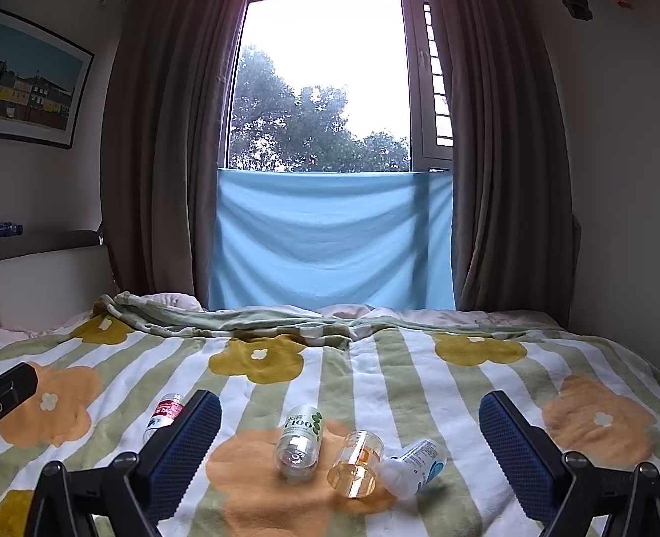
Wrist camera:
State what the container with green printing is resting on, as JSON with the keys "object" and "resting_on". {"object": "container with green printing", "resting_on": "striped floral bedspread"}
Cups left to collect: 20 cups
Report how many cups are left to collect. 20 cups
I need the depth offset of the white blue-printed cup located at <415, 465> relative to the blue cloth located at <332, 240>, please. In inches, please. -40.2
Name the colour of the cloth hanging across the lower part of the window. Light blue
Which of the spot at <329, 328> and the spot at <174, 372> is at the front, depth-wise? spot at <174, 372>
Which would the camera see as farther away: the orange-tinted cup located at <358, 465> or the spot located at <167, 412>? spot located at <167, 412>
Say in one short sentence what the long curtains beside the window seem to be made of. They seem to be made of fabric.
